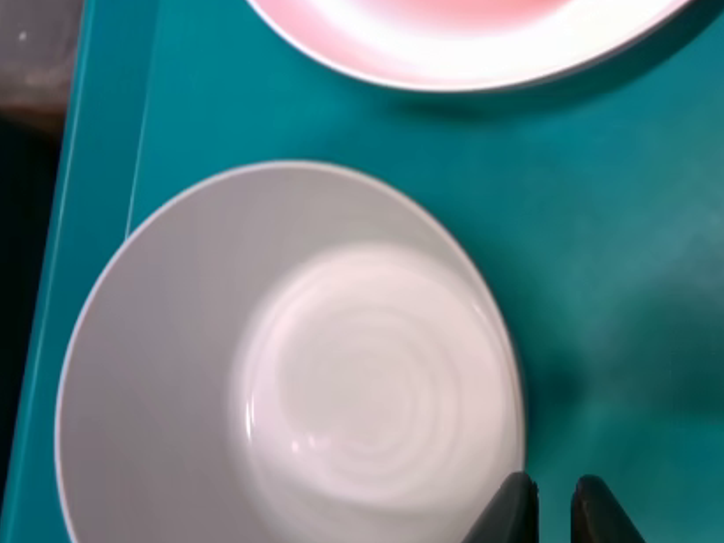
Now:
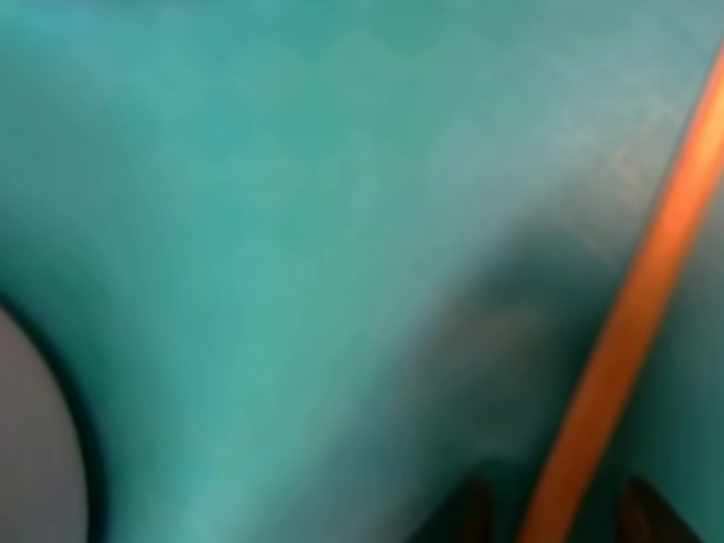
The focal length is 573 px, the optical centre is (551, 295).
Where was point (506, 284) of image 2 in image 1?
[664, 324]
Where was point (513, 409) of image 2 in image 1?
[661, 404]
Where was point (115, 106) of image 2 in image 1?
[432, 195]
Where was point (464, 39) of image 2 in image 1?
[650, 170]
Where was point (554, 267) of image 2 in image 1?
[695, 316]
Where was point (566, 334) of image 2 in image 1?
[700, 359]
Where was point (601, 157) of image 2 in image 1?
out of view
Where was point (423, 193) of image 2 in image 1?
[616, 262]
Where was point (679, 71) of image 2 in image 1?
out of view
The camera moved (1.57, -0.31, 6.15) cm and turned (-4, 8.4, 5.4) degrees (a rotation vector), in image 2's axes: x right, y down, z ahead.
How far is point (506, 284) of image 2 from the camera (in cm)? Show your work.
Match in image 1: (664, 324)
Lens distortion: small
With the camera's turn undone = (664, 324) rotated by (4, -8.4, -5.4) degrees = (579, 277)
Parallax in x = 579 − 506 = 73 px
Pixels from centre = 579 − 551 = 28 px
Depth = (focal length × move right − pixels from centre × move ahead) / parallax = (573 × 1.57 − 28 × 6.15) / 73 = (899.61 − 172.2) / 73 = 727.41 / 73 = 10.0 cm
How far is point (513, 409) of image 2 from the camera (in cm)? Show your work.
Match in image 1: (661, 404)
Lens distortion: small
With the camera's turn undone = (661, 404) rotated by (4, -8.4, -5.4) degrees = (583, 355)
Parallax in x = 583 − 513 = 70 px
Pixels from centre = 583 − 551 = 32 px
Depth = (focal length × move right − pixels from centre × move ahead) / parallax = (573 × 1.57 − 32 × 6.15) / 70 = (899.61 − 196.8) / 70 = 702.81 / 70 = 10.0 cm
